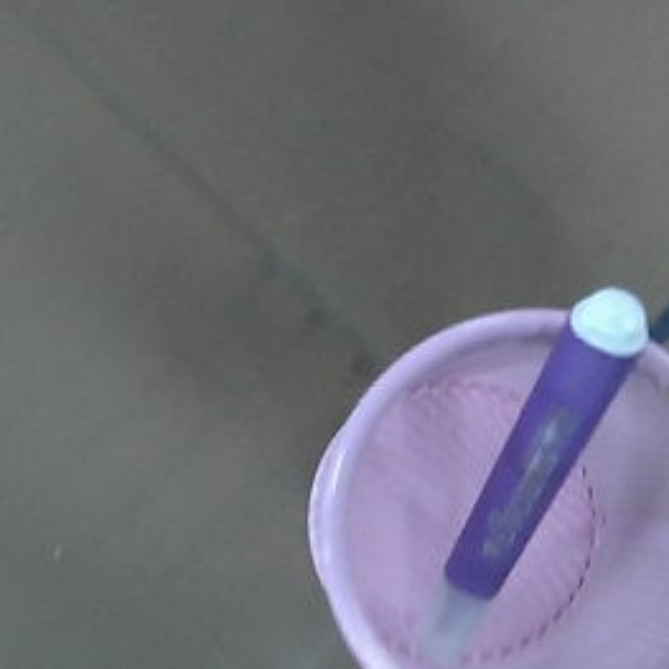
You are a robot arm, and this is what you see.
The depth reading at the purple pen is 221 millimeters.
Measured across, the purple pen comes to 14 millimeters.
